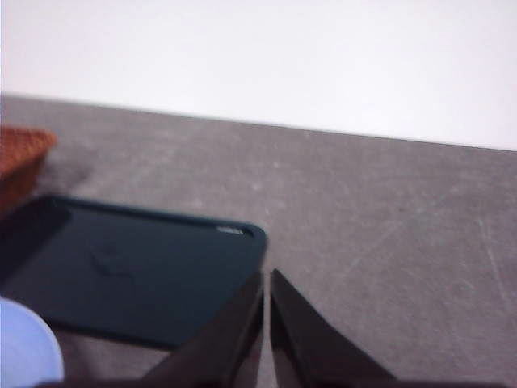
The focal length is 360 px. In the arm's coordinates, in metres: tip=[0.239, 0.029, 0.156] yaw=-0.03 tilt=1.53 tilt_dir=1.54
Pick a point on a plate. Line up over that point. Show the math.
Plate: pixel (28, 343)
Where the gripper would land: below the image
Gap right in the image ≈ -0.158 m
Gap up in the image ≈ 0.081 m
Image right, in the arm's axes = (cos(yaw), sin(yaw)) = (cos(-0.03), sin(-0.03)) = (1.000, -0.030)
Image up, in the arm's axes = (-sin(yaw), cos(yaw)) = (0.030, 1.000)
Move = gap right * image right + gap up * image up = -0.158 * (1.000, -0.030) + 0.081 * (0.030, 1.000) = (-0.156, 0.086) m
Target = tip + move = (0.239, 0.029) + (-0.156, 0.086) = (0.083, 0.115) m
Length of the move = sqrt((-0.156)^2 + 0.086^2) = 0.178 m
Lined up before the move (within 0.02 m)? 0.178 >= 0.02, so no
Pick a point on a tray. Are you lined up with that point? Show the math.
Tray: pixel (130, 271)
Where the gripper would land: below the image
Gap right in the image ≈ -0.119 m
Gap up in the image ≈ 0.168 m
Image right, in the arm's axes = (cos(yaw), sin(yaw)) = (cos(-0.03), sin(-0.03)) = (1.000, -0.030)
Image up, in the arm's axes = (-sin(yaw), cos(yaw)) = (0.030, 1.000)
Move = gap right * image right + gap up * image up = -0.119 * (1.000, -0.030) + 0.168 * (0.030, 1.000) = (-0.114, 0.172) m
Target = tip + move = (0.239, 0.029) + (-0.114, 0.172) = (0.125, 0.201) m
Length of the move = sqrt((-0.114)^2 + 0.172^2) = 0.206 m
Lined up (within 0.02 m)? 0.206 >= 0.02, so no
